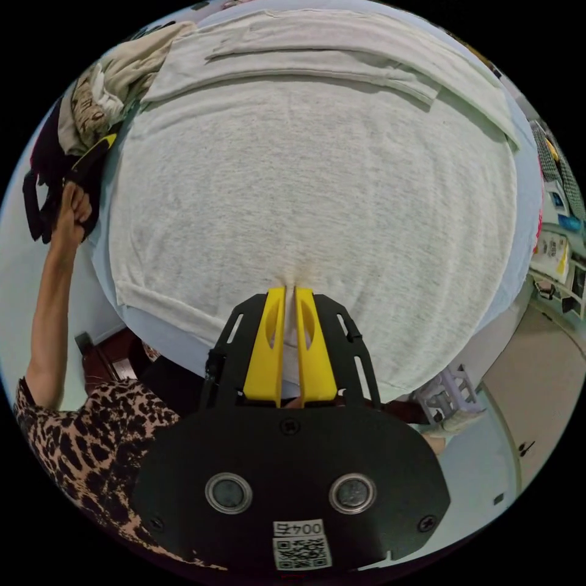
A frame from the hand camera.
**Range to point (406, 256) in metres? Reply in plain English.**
Somewhere near 0.135 m.

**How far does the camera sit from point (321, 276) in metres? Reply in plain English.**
The camera is 0.160 m from point (321, 276).

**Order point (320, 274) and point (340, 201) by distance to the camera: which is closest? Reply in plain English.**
It's point (340, 201).

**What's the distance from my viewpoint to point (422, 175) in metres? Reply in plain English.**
The camera is 0.103 m from point (422, 175).

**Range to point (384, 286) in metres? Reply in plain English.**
Its depth is about 0.149 m.

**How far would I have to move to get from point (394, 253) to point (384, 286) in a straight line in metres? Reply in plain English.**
0.033 m

